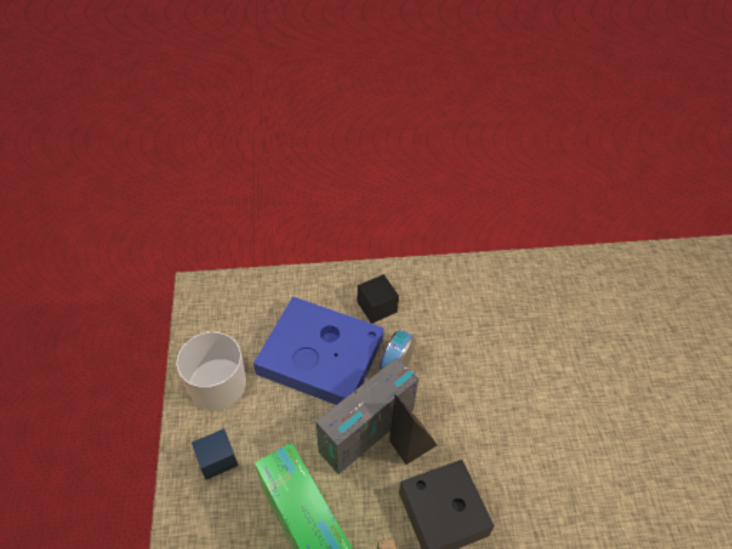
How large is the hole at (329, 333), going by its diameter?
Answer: roughly 4 centimeters
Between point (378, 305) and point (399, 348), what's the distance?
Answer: roughly 12 centimeters
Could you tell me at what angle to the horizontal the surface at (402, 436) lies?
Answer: roughly 90°
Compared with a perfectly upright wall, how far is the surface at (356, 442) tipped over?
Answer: roughly 0°
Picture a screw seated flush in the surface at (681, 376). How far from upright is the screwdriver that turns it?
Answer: roughly 0°
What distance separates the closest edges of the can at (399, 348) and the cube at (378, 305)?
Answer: roughly 7 centimeters
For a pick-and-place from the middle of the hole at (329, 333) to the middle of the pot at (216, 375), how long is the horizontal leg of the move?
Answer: roughly 21 centimeters
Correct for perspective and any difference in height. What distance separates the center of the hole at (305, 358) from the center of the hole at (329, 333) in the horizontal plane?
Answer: roughly 7 centimeters
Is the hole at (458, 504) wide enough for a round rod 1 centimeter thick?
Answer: yes
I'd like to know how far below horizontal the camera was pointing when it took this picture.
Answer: roughly 52°
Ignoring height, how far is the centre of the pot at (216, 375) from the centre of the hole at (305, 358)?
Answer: roughly 16 centimeters
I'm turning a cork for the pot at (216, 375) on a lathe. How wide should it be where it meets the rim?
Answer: roughly 10 centimeters
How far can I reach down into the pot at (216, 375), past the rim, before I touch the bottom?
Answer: roughly 8 centimeters
